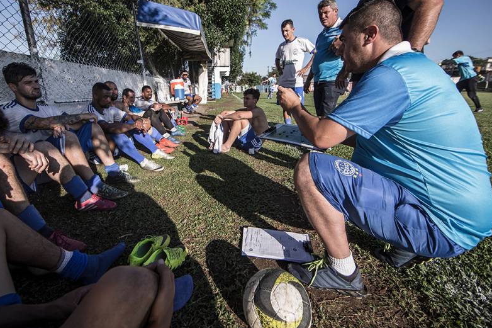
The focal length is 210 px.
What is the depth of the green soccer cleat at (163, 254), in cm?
158.7
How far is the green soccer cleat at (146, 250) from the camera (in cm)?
163.6
